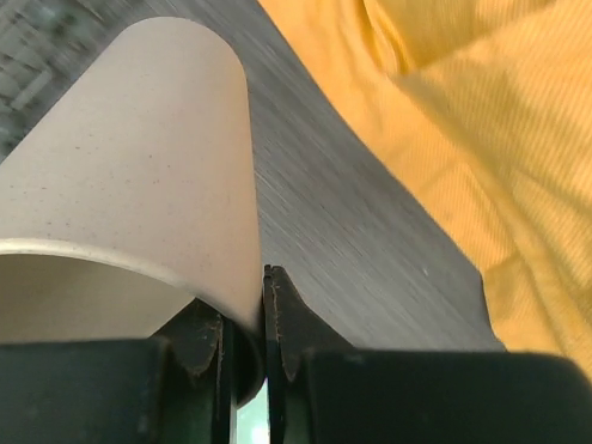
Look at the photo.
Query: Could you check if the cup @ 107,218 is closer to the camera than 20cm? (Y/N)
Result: Y
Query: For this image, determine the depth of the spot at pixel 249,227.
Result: ~11.9cm
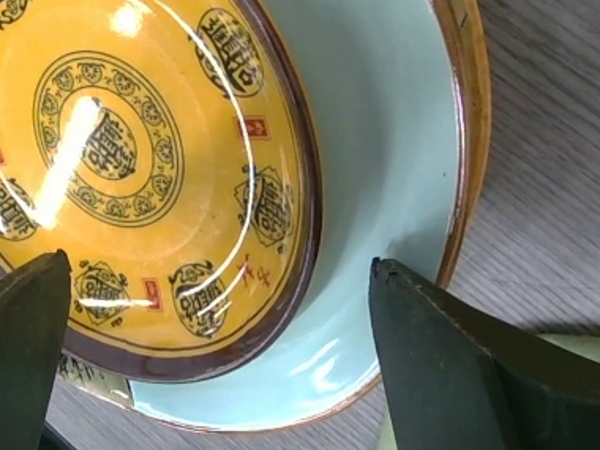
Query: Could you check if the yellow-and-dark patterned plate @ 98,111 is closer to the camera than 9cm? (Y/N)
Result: N
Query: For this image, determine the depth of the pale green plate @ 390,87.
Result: ~12.7cm
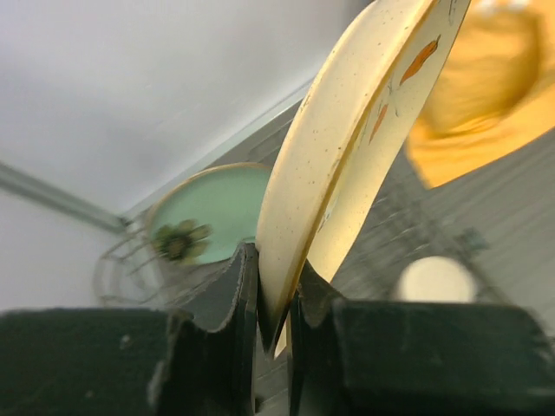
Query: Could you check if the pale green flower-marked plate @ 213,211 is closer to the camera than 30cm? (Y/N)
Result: N
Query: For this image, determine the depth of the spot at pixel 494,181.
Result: ~46.0cm
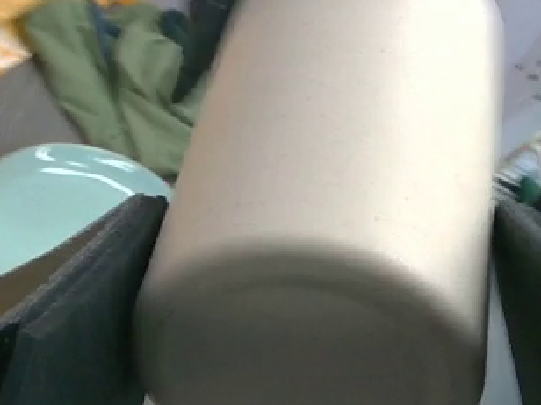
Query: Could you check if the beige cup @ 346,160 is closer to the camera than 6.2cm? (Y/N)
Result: N
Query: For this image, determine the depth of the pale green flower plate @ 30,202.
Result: ~55.1cm
